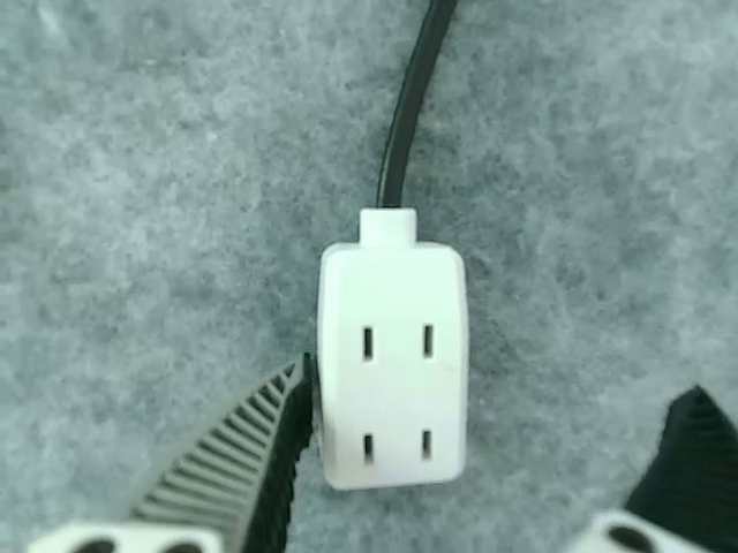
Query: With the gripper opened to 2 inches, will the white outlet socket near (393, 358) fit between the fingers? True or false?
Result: True
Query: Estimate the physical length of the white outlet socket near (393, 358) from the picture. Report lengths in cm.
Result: About 5 centimeters.
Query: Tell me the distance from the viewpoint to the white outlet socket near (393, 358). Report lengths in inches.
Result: Looks like 4 inches.
